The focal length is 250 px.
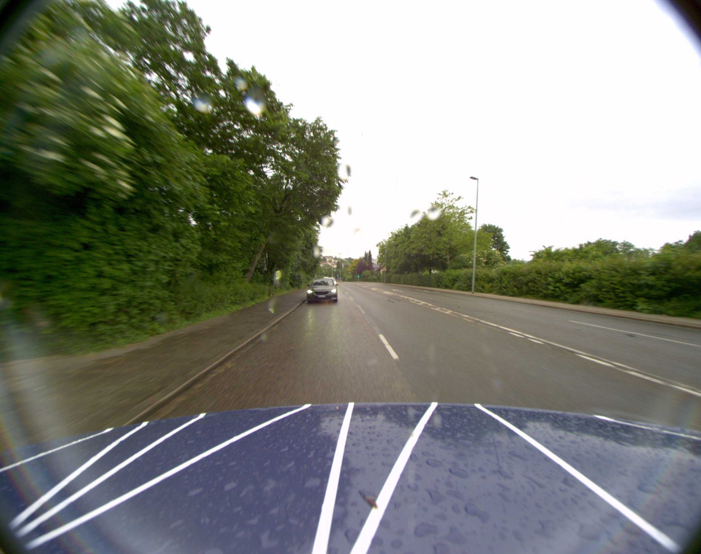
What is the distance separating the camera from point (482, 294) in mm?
22090

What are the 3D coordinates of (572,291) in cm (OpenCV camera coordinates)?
(1282, 66, 1433)

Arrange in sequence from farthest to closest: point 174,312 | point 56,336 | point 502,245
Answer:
point 502,245 → point 174,312 → point 56,336

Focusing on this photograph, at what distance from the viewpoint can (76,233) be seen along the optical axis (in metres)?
3.78

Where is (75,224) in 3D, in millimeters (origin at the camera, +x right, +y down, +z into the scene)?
(-4762, -950, 4234)

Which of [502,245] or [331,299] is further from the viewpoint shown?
[502,245]

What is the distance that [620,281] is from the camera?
36.9 ft

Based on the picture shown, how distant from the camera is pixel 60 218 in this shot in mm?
3945

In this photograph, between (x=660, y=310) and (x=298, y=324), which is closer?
(x=298, y=324)

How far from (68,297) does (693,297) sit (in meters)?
19.0

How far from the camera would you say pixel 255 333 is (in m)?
6.98

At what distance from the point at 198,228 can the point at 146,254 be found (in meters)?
2.38

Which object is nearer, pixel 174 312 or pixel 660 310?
pixel 174 312

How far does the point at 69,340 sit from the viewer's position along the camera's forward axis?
166 inches

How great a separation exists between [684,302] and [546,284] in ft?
19.7

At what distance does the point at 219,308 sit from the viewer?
9.04m

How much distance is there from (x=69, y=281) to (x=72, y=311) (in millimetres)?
514

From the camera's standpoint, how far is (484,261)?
29156 mm

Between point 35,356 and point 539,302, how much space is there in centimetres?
2039

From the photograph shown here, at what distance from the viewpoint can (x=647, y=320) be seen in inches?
367

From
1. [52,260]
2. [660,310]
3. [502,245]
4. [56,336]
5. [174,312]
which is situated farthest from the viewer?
[502,245]

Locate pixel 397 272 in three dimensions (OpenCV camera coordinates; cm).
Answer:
(1074, -163, 5844)

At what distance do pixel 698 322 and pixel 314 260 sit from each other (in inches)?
1325
